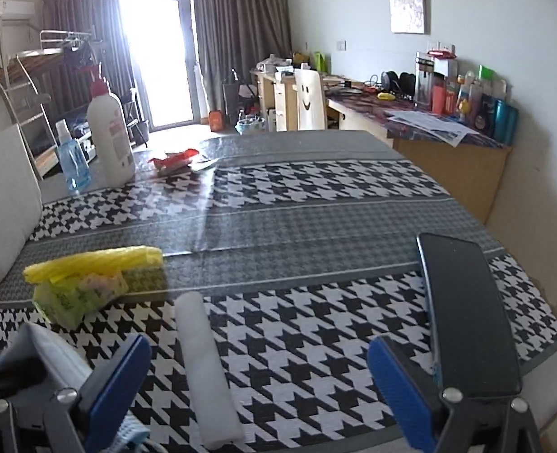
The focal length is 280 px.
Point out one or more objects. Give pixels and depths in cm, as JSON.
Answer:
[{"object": "dark phone", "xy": [466, 308], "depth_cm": 16.7}, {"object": "small blue bottle", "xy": [71, 159], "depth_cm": 37.0}, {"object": "white pump bottle", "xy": [109, 132], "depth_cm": 33.0}, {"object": "white rolled cloth", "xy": [206, 367], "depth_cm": 14.4}, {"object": "red packet", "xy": [174, 159], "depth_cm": 38.3}, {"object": "mask", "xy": [55, 356], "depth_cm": 9.4}]

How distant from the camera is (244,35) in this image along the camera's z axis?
2.993 m

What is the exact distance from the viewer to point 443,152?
628mm

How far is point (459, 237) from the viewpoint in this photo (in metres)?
0.258

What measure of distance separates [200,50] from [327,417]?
12.792ft

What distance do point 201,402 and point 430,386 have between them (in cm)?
12.0

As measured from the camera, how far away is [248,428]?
120 millimetres

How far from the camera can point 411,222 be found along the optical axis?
28.0cm

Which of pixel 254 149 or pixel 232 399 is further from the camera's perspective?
pixel 254 149

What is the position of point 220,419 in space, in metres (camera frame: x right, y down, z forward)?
(-0.030, 0.102, 0.119)

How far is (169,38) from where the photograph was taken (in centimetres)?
291.2

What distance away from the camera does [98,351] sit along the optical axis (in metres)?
0.154

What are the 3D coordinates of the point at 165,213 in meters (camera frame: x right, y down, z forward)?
(-0.130, -0.017, 0.304)

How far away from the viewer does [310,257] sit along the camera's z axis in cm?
23.5

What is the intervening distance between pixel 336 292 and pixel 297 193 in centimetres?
15.3

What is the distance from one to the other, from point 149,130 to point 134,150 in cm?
82.7

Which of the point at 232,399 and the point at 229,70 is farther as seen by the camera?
the point at 229,70

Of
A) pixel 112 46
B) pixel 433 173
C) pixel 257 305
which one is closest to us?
pixel 257 305
